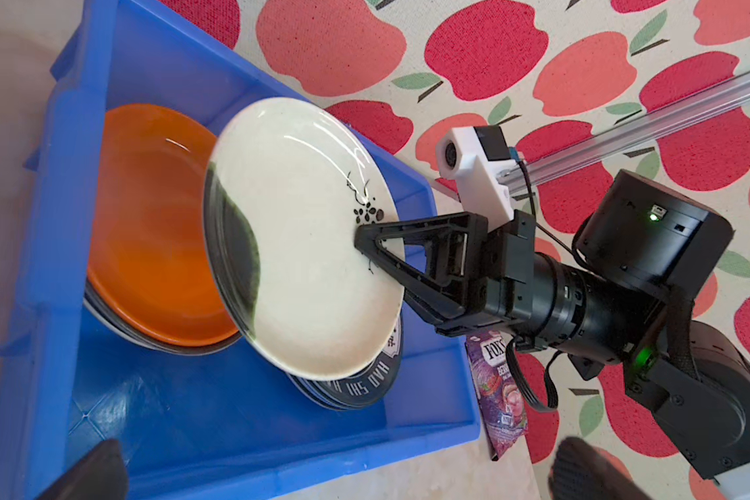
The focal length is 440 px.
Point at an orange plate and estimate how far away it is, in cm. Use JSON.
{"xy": [147, 261], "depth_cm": 27.2}
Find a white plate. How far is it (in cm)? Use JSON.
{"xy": [295, 185], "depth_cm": 26.4}
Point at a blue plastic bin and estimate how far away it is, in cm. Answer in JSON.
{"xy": [226, 440], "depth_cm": 29.9}
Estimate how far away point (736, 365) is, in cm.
27.5
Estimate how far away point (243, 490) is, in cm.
19.7
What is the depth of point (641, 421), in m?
0.692
